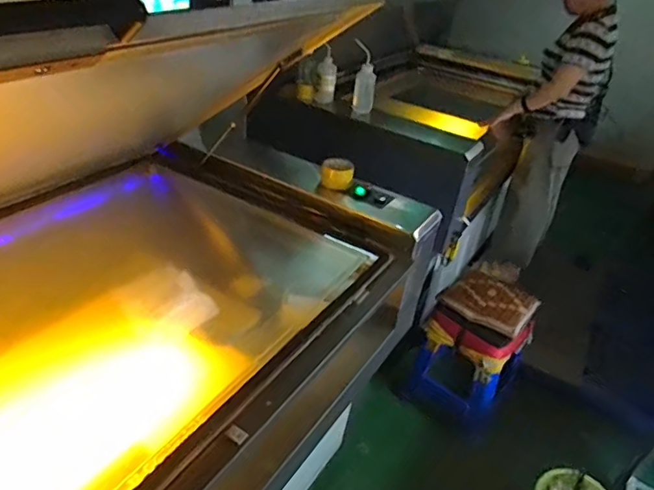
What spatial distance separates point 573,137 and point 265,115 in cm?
140.9

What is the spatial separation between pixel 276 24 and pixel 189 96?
2.021ft

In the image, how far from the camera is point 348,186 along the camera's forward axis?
1.398 m

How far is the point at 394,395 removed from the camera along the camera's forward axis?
6.580 feet

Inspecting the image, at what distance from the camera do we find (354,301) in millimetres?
1080

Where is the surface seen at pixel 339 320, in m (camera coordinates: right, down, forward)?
(0.024, 0.151, 1.026)

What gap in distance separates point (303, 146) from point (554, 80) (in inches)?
43.98

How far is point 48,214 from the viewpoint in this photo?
4.316 ft

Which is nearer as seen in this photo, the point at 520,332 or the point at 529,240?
the point at 520,332

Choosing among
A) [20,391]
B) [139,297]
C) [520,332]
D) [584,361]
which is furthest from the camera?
[584,361]

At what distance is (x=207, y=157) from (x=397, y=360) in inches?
43.00

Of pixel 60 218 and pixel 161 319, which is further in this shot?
pixel 60 218

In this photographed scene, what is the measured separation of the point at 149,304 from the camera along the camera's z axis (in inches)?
48.78

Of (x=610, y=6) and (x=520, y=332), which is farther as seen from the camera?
(x=610, y=6)

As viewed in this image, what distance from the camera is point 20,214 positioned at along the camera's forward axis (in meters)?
1.241

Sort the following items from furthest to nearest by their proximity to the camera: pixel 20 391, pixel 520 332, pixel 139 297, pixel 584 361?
pixel 584 361 → pixel 520 332 → pixel 139 297 → pixel 20 391

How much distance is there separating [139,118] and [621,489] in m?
1.988

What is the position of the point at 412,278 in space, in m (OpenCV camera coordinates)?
(0.232, 0.091, 1.403)

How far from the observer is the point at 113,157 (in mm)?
1374

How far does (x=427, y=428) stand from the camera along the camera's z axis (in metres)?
1.954

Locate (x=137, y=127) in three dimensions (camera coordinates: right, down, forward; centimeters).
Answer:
(-49.4, -30.6, 133.9)

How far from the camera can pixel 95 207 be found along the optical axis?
1451mm

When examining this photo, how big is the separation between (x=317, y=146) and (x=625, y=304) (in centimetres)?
164.6
